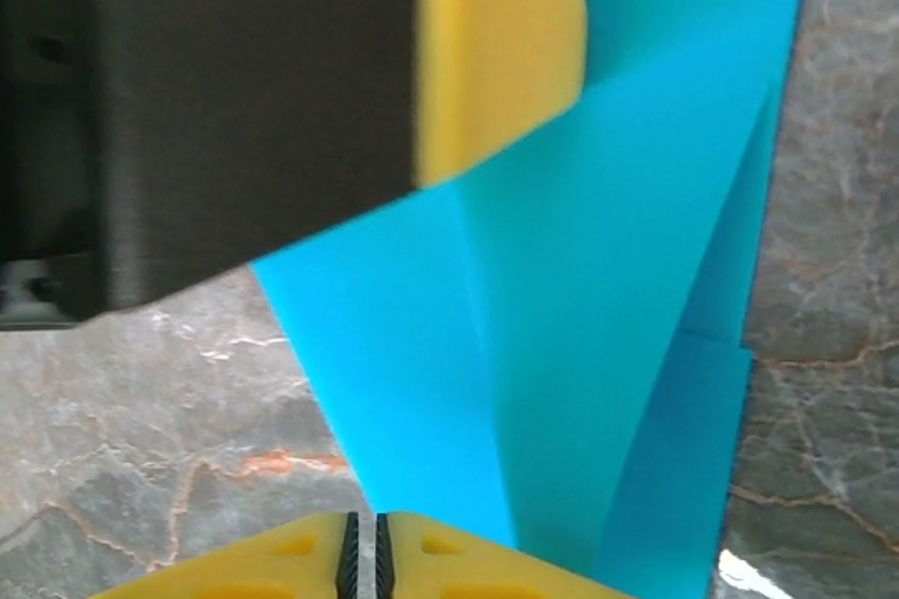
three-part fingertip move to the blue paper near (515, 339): 25 mm right / 17 mm up / 28 mm forward
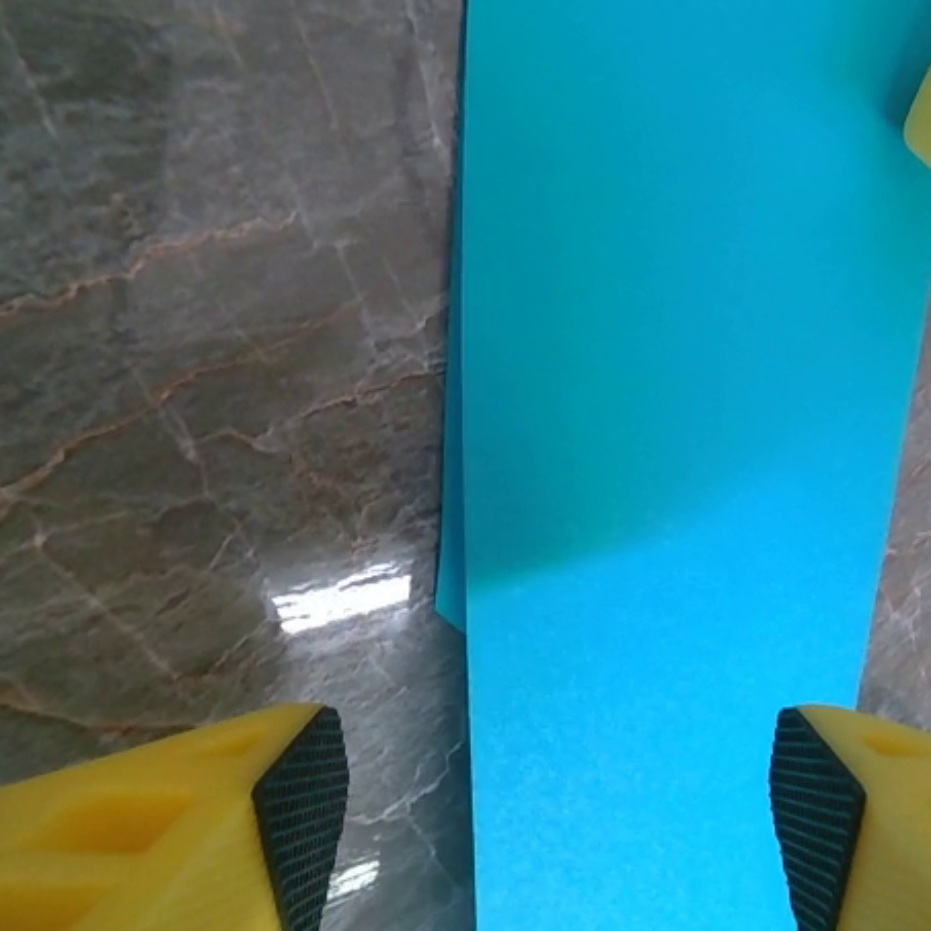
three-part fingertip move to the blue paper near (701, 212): 20 mm right / 51 mm up / 46 mm forward
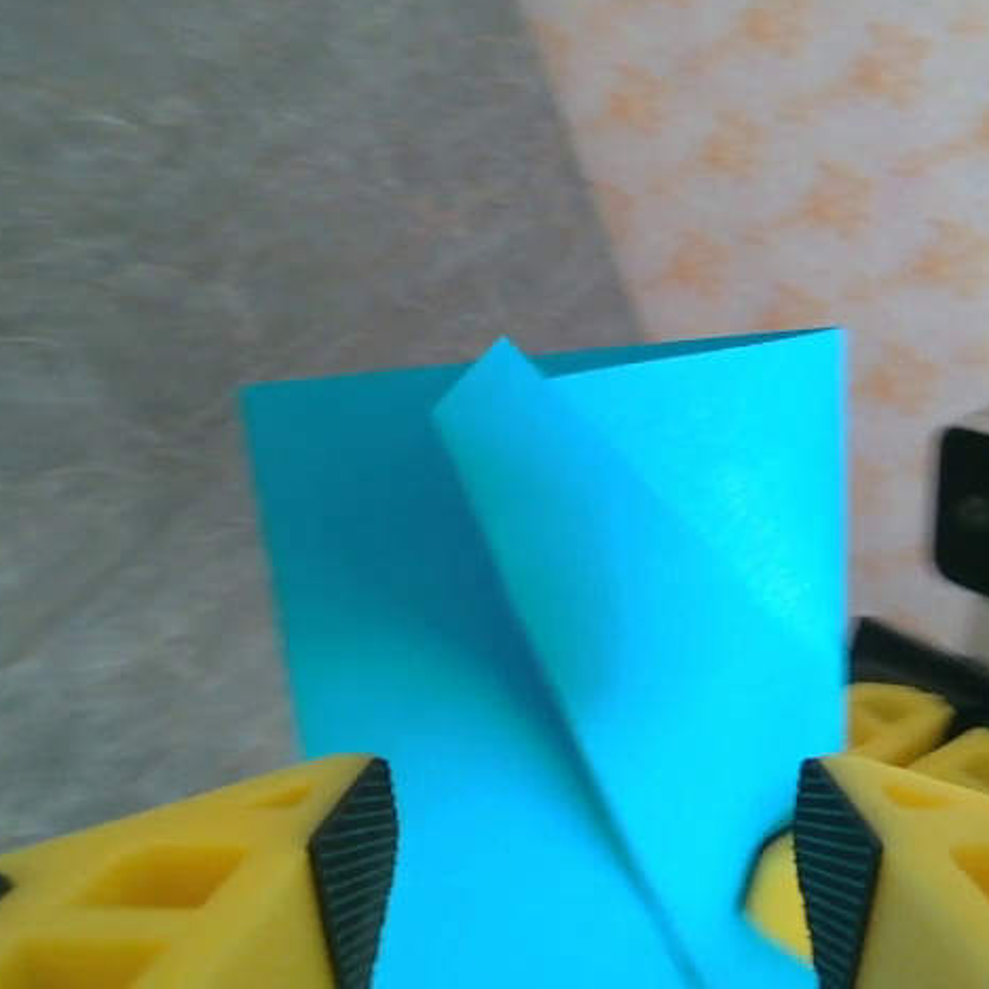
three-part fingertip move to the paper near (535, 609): 8 mm left / 10 mm up / 22 mm forward
